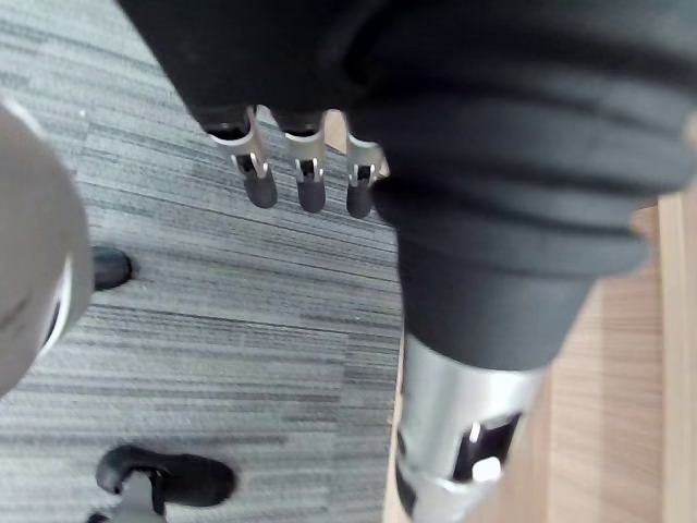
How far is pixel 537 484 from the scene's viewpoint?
67.0 centimetres

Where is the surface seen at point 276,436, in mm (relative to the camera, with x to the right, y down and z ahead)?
(-139, 286, 566)

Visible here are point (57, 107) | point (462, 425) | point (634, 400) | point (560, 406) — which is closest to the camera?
point (462, 425)

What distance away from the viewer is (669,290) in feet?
0.961

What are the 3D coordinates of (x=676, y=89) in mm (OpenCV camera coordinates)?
(40, -22, 40)

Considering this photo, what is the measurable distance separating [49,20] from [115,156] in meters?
0.249

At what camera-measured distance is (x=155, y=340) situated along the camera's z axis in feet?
1.691

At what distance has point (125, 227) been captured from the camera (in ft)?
1.709

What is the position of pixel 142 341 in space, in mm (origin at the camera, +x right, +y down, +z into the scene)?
(-332, 111, 509)

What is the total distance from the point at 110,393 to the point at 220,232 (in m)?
0.292

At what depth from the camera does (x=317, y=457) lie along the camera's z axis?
1.926ft

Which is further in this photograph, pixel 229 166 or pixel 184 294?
pixel 229 166

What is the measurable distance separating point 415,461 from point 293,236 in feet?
1.867

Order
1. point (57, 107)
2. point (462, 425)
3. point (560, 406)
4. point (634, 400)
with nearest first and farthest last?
point (462, 425)
point (634, 400)
point (57, 107)
point (560, 406)

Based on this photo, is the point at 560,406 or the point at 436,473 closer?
the point at 436,473

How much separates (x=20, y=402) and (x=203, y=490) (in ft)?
0.919

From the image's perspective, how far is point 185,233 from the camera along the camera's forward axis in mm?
552

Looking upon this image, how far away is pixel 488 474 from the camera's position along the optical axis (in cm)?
7.4

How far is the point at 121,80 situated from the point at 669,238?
0.783 meters

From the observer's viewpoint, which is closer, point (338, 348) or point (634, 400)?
point (634, 400)

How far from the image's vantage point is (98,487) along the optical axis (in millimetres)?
463

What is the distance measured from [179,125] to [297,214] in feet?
0.817

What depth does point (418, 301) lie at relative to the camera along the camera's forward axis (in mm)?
58
